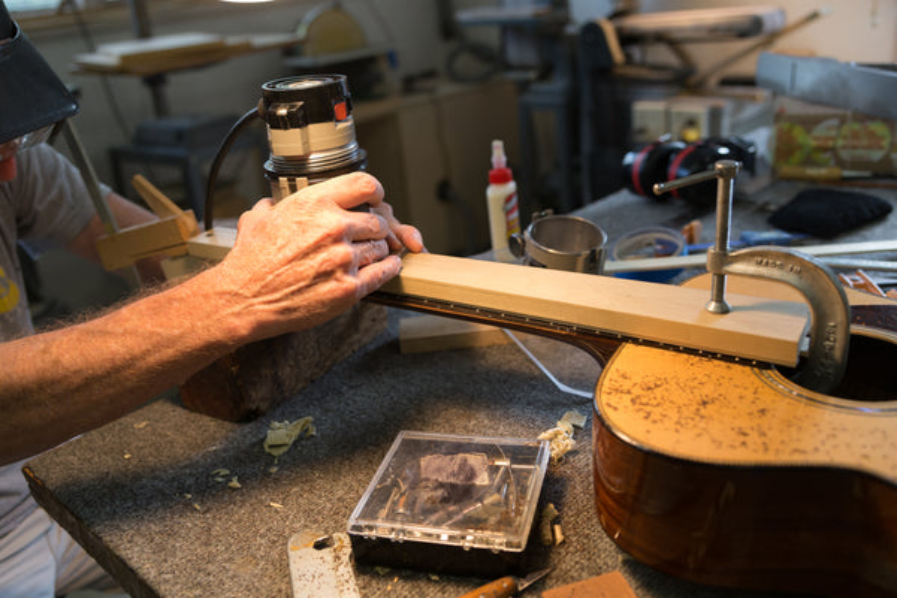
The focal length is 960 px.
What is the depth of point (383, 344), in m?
0.99
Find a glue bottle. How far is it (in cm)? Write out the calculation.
Position in the image: (501, 204)
Opposite edges: (498, 139), (504, 260)
Span in pixels = √((504 - 498)² + (260 - 139)²) = 121 px
Real span ≈ 12.8 cm
Distance = focal length × real span / span in pixels = 960 × 12.8 / 121 = 101.6 cm
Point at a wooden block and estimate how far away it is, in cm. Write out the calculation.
Position in the image: (278, 367)
Opposite edges: (187, 407), (384, 316)
Span in pixels = √((384 - 187)² + (407 - 316)²) = 217 px
Real span ≈ 20.2 cm
Distance = focal length × real span / span in pixels = 960 × 20.2 / 217 = 89.4 cm
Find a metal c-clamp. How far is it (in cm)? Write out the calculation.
Position in the image: (782, 271)
Opposite edges: (689, 175), (845, 367)
Span in pixels = √((845 - 689)² + (367 - 175)²) = 247 px
Real span ≈ 18.0 cm
Distance = focal length × real span / span in pixels = 960 × 18.0 / 247 = 70.0 cm
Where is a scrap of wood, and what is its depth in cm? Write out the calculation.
Position in the image: (446, 334)
Opposite edges: (399, 334), (507, 335)
Span in pixels = √((507 - 399)² + (335 - 334)²) = 108 px
Real span ≈ 10.7 cm
Distance = focal length × real span / span in pixels = 960 × 10.7 / 108 = 95.1 cm
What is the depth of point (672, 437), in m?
0.65
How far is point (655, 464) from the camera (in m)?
0.64
